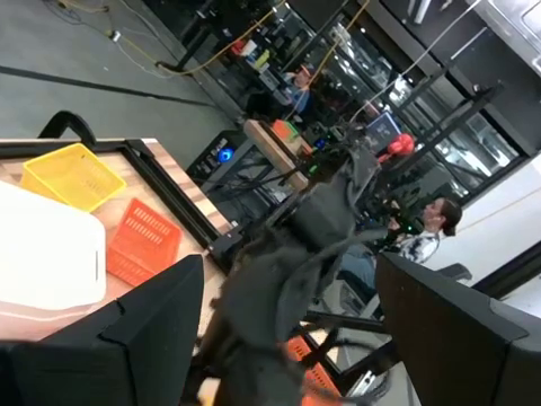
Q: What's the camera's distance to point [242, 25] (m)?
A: 4.241 m.
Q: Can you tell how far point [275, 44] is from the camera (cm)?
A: 425.7 cm.
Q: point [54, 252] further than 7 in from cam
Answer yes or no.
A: Yes.
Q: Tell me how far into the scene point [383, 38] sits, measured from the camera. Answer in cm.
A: 432.1 cm.
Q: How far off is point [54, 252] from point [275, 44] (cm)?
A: 432.2 cm.
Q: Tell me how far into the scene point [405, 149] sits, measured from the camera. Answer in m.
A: 2.271 m.
